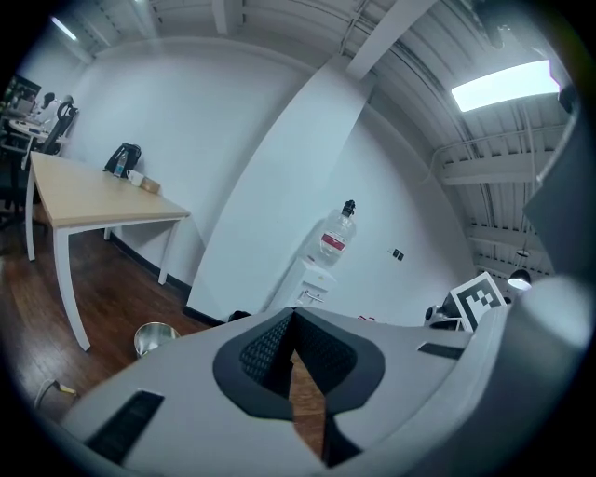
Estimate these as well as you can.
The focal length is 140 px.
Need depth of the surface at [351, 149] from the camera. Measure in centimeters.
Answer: About 122.8 cm
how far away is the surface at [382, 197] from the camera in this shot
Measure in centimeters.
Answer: About 138.3 cm
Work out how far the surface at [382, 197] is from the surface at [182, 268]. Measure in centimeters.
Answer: About 217.5 cm
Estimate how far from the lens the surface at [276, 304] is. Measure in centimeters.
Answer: About 117.2 cm
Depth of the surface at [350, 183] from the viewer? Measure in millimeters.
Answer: About 1286 mm
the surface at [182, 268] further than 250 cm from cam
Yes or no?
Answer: No
